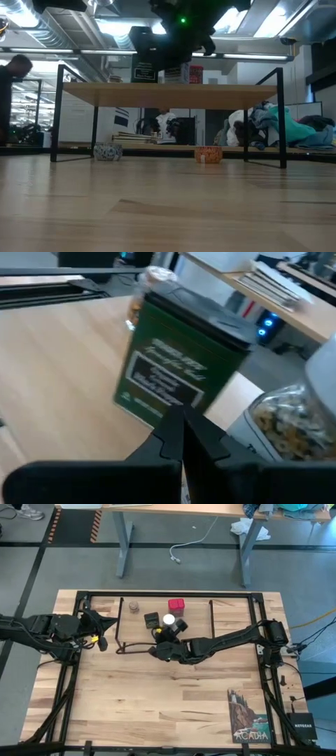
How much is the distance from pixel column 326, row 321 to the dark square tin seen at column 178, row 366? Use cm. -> 121.4 cm
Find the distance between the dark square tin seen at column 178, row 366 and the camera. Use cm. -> 12.0 cm
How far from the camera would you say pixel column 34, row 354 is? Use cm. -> 16.8 cm
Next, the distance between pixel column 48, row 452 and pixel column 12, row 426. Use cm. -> 2.7 cm
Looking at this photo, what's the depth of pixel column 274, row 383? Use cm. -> 216.6 cm
